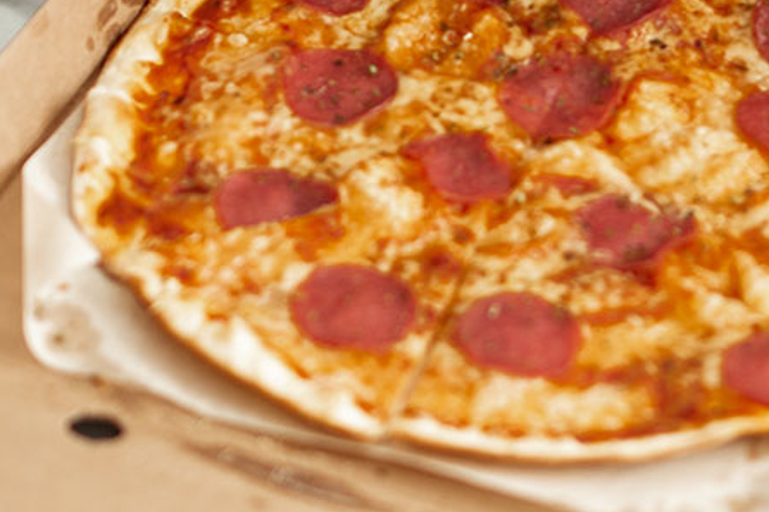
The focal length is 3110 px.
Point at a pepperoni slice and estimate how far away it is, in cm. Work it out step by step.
Location: (518, 335)
Edge pixels: (457, 324), (576, 345)
Apparent span = sqrt((576 - 457)**2 + (345 - 324)**2) = 121 px
Actual span ~ 3.5 cm
Distance = focal length * actual span / apparent span = 3110 * 3.5 / 121 = 90.0 cm
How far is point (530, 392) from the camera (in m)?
0.886
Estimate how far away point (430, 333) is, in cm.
90.9
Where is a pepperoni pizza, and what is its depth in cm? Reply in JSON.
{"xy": [593, 145], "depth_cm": 97.3}
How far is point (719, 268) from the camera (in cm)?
93.3
